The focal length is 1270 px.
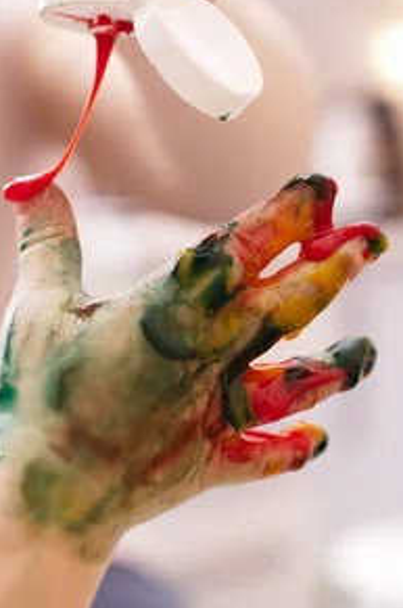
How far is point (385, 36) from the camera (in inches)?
94.8

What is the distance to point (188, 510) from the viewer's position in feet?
5.67

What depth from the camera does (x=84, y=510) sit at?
366 millimetres

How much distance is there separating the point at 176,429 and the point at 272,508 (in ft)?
4.94

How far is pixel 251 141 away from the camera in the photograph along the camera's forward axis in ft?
2.38

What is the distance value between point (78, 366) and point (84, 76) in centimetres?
49

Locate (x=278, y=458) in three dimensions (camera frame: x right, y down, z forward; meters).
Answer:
(0.02, 0.05, 0.40)

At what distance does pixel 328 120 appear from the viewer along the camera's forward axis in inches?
88.9

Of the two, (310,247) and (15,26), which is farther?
(15,26)

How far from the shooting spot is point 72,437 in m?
0.37

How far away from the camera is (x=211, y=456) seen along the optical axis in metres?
0.39

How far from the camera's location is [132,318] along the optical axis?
0.38 m

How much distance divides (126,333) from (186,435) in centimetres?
4

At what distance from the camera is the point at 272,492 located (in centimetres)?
185

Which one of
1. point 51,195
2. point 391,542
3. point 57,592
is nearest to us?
point 57,592

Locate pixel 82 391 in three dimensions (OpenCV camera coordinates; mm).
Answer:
(-34, 25, 368)

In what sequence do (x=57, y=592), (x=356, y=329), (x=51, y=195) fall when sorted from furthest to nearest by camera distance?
(x=356, y=329)
(x=51, y=195)
(x=57, y=592)

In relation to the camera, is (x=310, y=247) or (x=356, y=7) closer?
(x=310, y=247)

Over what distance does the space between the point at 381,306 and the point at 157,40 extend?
72.8 inches

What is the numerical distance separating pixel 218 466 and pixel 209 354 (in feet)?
0.13

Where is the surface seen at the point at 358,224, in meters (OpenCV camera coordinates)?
(0.05, -0.02, 0.39)

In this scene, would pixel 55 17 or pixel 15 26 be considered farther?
pixel 15 26

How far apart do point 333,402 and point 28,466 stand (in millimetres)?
1768
